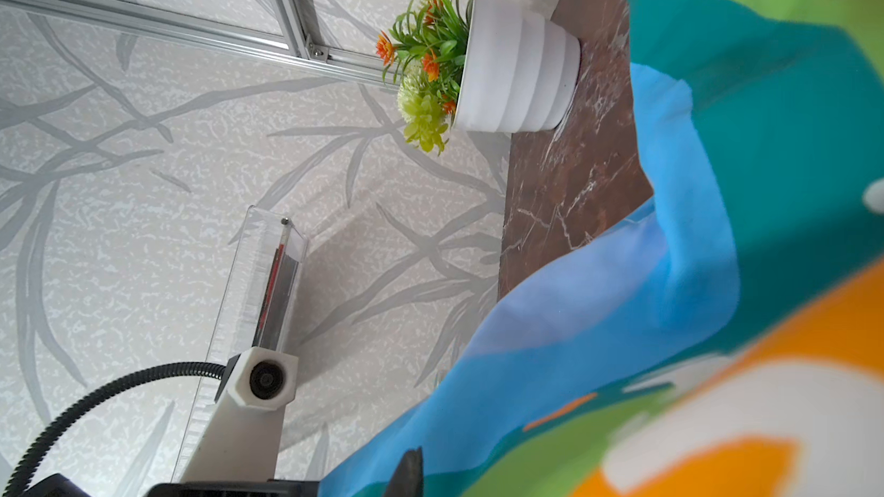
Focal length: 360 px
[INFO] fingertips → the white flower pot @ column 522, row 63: 34.4 cm
